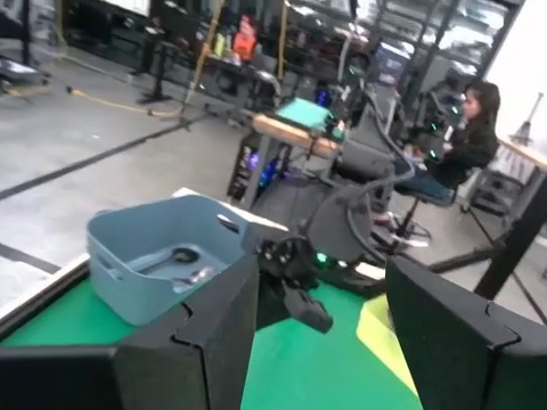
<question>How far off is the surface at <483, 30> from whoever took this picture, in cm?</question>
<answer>431.7 cm</answer>
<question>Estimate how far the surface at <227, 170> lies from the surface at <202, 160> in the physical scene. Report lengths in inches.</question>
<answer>10.0 in</answer>
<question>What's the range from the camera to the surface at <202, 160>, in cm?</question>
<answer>334.8 cm</answer>
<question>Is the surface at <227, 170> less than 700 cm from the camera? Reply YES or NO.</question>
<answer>YES</answer>
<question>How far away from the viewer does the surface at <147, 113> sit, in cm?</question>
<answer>403.0 cm</answer>
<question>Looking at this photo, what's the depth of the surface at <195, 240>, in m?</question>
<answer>0.783 m</answer>
